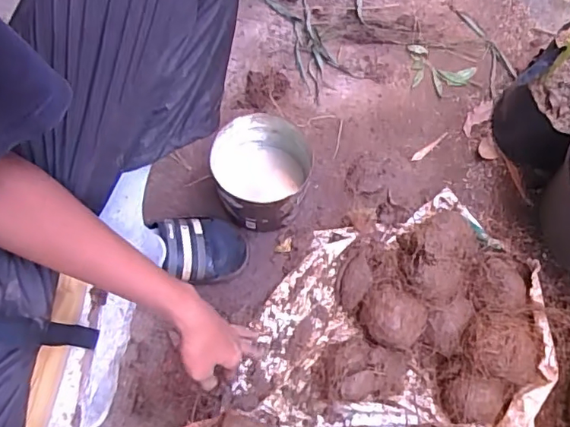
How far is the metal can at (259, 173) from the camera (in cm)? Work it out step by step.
Endpoints: (261, 113), (261, 232)
Physical size ≈ 19.5 cm
Size in the image = 232 − 113 = 119 px
Focal length ≈ 510 px
Distance from the camera = focal length × physical size / size in the image = 510 × 19.5 / 119 = 83.6 cm
